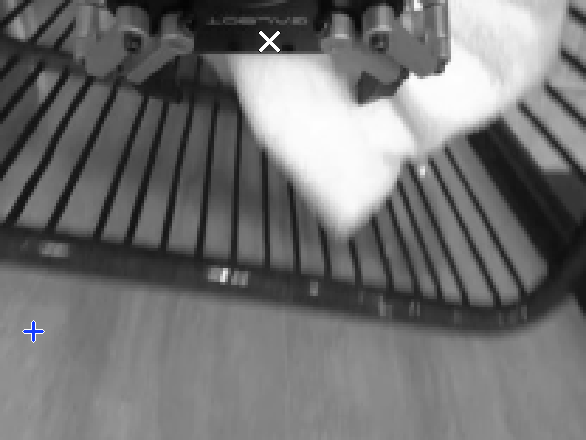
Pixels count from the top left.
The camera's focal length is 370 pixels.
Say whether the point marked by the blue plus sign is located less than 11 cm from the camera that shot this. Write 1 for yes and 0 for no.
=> 0
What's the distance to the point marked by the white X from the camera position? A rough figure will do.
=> The depth is 14 cm.
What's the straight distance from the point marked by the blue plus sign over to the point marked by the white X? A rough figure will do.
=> roughly 21 cm
